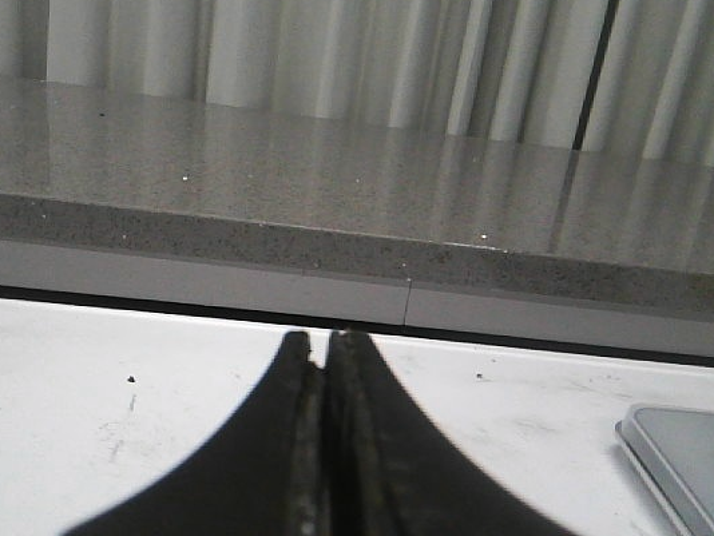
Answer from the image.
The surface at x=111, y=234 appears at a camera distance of 56 centimetres.
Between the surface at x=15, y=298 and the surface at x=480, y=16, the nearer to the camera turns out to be the surface at x=15, y=298.
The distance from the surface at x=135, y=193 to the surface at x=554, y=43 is 87 centimetres.
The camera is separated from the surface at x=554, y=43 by 117 centimetres.
